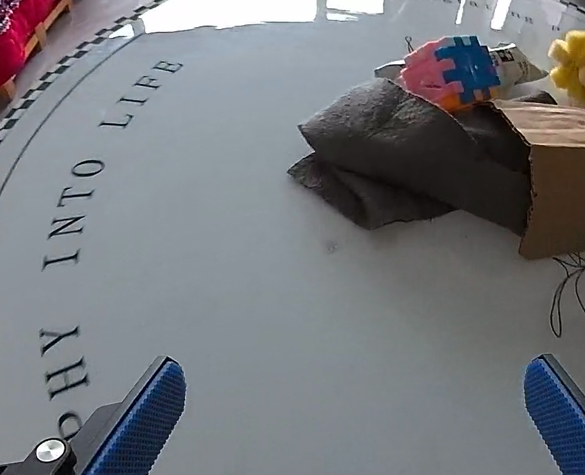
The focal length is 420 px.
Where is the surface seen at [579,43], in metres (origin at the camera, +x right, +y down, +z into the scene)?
(0.203, -0.148, 0.228)

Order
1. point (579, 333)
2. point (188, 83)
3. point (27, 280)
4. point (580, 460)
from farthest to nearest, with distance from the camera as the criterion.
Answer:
1. point (188, 83)
2. point (27, 280)
3. point (579, 333)
4. point (580, 460)

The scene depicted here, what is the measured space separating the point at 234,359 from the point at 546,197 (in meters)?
0.157

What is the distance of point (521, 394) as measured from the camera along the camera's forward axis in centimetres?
14.8

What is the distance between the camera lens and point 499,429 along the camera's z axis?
5.52 inches

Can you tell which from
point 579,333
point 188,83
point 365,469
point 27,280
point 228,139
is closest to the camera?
point 365,469

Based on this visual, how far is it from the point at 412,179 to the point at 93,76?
264 millimetres

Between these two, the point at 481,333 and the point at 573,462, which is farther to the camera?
the point at 481,333

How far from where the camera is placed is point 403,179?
0.628 ft

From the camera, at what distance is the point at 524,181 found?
7.02 inches

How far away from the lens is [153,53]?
304 mm

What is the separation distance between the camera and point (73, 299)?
7.18 inches

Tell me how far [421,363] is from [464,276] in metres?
0.049

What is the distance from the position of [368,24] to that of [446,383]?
29.4 centimetres

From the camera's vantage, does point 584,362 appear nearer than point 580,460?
No

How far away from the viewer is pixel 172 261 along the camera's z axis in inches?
7.58

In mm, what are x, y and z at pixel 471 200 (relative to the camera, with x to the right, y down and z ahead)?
(87, -19, 192)

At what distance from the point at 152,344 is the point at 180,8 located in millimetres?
328

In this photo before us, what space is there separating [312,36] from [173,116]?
0.133 metres

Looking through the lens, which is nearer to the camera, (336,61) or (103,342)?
(103,342)

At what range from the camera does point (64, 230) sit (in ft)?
0.677

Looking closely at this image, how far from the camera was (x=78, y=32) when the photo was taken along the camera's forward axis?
124.9 centimetres

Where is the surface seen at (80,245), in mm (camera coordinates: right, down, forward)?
(-112, 3, 200)
